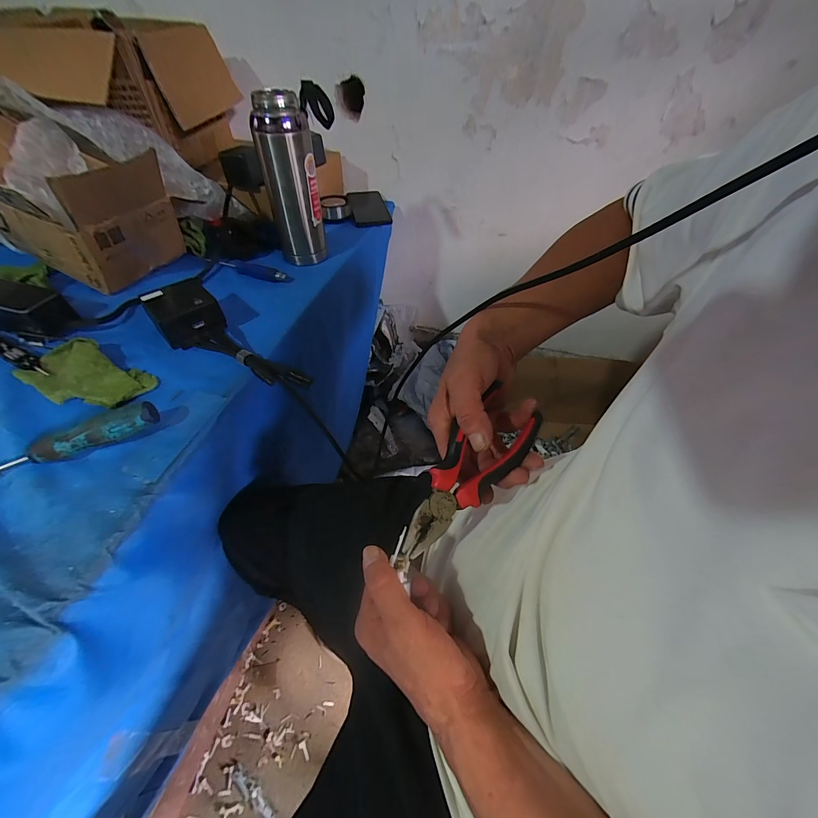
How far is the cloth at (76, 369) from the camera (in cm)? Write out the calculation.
Opposite edges: (13, 372), (157, 385)
Physical span across the view ~ 17.0 cm
Span in the image = sqrt((157 - 13)**2 + (385 - 372)**2) = 145 px
Focal length ~ 350 px
Depth = focal length * physical span / span in the image = 350 * 17.0 / 145 = 41.0 cm
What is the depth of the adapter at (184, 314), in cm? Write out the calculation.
Opposite edges: (155, 327), (216, 300)
Physical span across the view ~ 8.8 cm
Span in the image = sqrt((216 - 155)**2 + (327 - 300)**2) = 67 px
Depth = focal length * physical span / span in the image = 350 * 8.8 / 67 = 46.0 cm
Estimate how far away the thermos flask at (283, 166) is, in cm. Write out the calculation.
Opposite edges: (269, 88), (314, 264)
Physical span across the view ~ 28.3 cm
Span in the image = sqrt((314 - 269)**2 + (264 - 88)**2) = 182 px
Depth = focal length * physical span / span in the image = 350 * 28.3 / 182 = 54.4 cm
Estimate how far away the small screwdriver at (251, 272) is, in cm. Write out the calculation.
Opposite edges: (219, 262), (293, 280)
Physical span across the view ~ 12.4 cm
Span in the image = sqrt((293 - 219)**2 + (280 - 262)**2) = 76 px
Depth = focal length * physical span / span in the image = 350 * 12.4 / 76 = 57.1 cm
